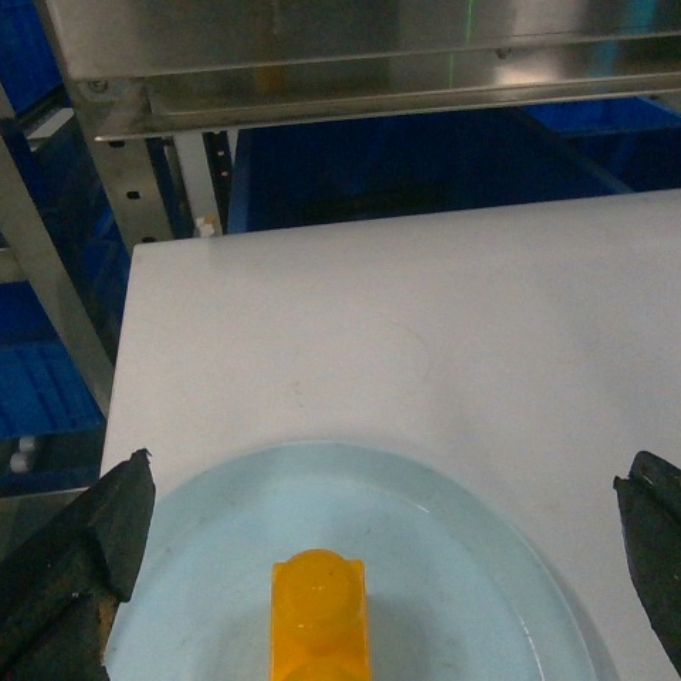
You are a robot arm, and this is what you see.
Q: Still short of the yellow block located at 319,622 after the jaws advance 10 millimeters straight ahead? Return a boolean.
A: True
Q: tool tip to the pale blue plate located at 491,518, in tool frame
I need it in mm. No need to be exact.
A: right 56, down 106, forward 90
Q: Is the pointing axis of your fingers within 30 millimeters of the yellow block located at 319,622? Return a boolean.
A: False
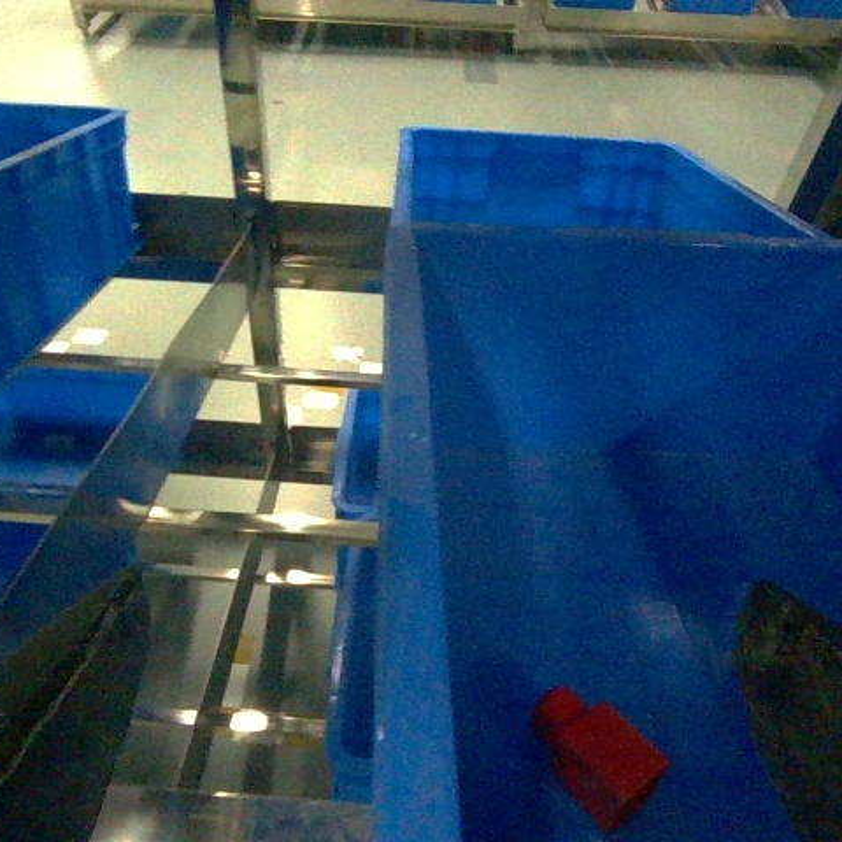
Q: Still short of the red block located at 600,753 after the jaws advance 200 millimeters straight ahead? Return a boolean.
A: False
